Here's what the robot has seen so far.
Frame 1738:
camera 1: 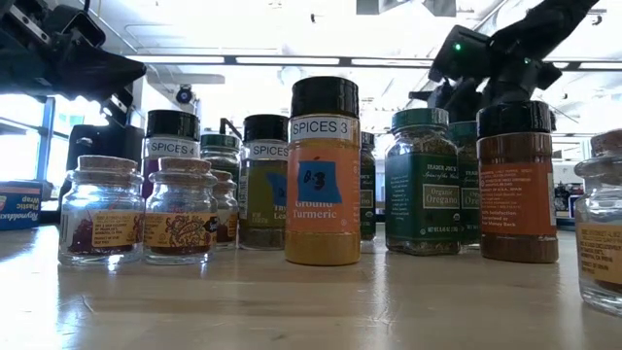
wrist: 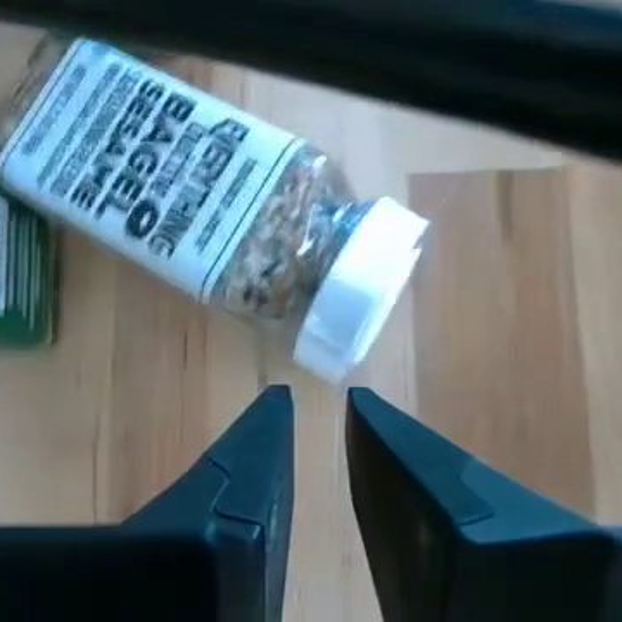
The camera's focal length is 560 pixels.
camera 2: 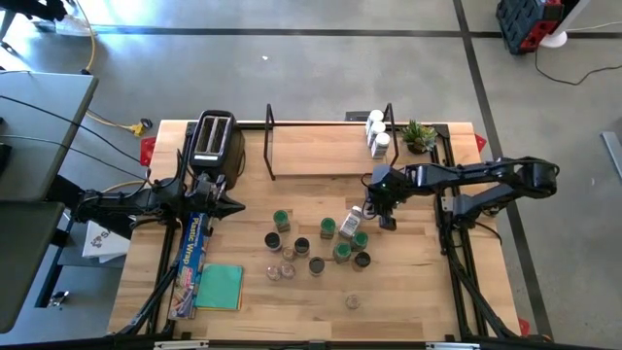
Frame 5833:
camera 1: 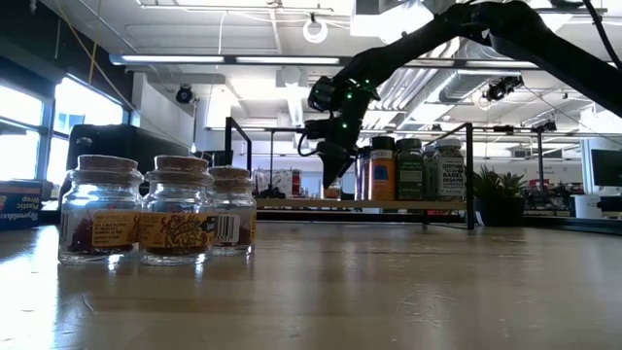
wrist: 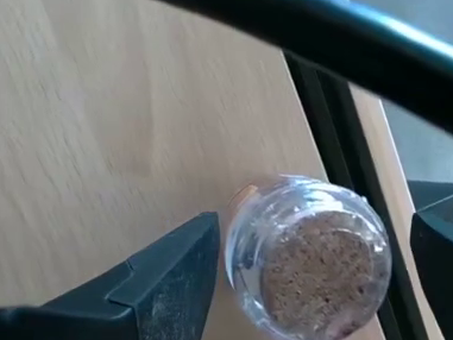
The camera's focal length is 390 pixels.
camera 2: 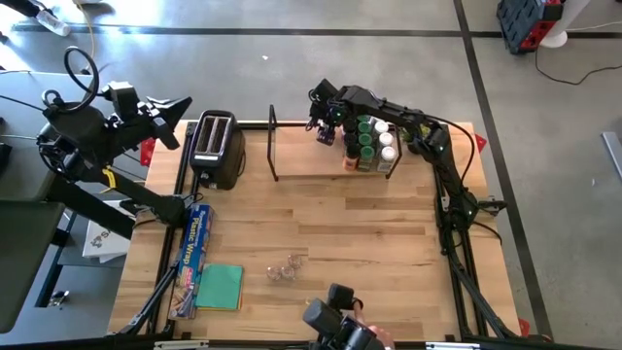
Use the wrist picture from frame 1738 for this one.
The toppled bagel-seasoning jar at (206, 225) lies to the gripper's left.
